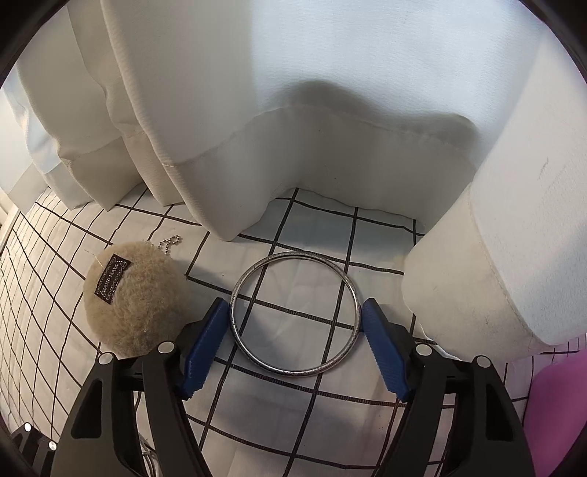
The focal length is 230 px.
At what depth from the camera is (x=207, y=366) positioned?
8.1cm

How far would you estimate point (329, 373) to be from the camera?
0.341ft

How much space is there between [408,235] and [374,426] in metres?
0.13

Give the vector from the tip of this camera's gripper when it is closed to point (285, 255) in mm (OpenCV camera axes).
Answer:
(-7, -33, 11)

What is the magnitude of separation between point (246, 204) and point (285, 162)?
0.04 m

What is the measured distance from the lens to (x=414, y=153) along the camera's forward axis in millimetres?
111

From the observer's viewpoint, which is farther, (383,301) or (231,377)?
(383,301)

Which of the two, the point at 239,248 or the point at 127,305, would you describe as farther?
the point at 239,248

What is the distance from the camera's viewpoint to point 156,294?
0.291 feet

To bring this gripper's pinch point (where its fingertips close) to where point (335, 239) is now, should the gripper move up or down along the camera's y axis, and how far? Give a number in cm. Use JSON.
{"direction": "up", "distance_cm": 4.3}

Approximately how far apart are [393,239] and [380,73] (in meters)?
0.11

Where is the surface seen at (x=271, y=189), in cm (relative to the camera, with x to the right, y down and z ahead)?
(-1.6, -4.1, 15.1)

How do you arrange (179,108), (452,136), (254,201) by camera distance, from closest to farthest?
(179,108)
(452,136)
(254,201)

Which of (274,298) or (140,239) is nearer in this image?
(274,298)

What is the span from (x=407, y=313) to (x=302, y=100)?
0.14 m

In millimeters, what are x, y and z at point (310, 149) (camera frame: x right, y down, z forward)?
(10, -64, 135)

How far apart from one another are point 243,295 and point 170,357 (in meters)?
0.06

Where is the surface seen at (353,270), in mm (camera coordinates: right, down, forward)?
(36, 13, 135)

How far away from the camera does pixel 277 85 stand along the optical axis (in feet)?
0.31

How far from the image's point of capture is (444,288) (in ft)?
0.29

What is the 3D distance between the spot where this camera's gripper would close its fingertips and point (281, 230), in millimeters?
55

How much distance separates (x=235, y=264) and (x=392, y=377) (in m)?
0.11

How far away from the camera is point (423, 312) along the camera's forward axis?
108mm

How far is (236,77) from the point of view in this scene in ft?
0.24

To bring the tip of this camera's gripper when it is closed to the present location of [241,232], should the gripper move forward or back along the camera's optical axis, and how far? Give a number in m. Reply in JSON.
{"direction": "forward", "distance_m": 0.021}

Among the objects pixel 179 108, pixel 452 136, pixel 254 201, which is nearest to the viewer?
pixel 179 108

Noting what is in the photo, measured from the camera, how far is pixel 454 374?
0.06 m
